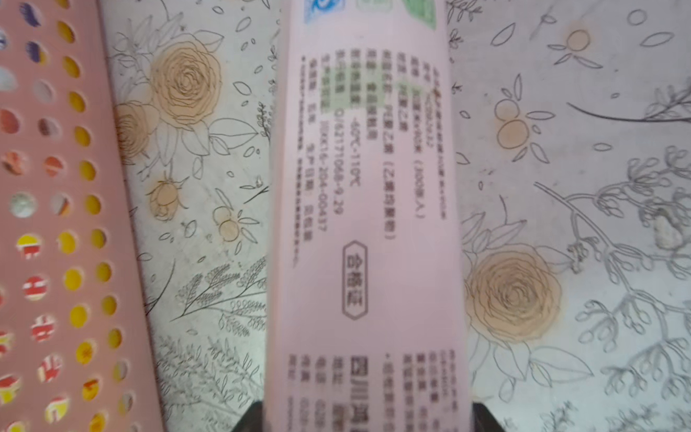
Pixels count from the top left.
Give me the range from the camera to the surface at <379, 93>. [centimeters]
Answer: 8.8cm.
What is the depth value of the surface at <428, 65>, in centimeters?
Answer: 9.2cm.
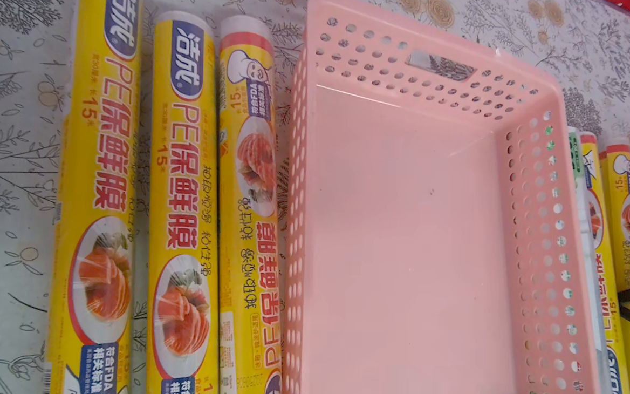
Give me the range from the camera to the surface at <458, 351>. [centimeters]
Answer: 30.7cm.
What is the depth value of the surface at <364, 124>, in centimeters?
Answer: 33.9cm.
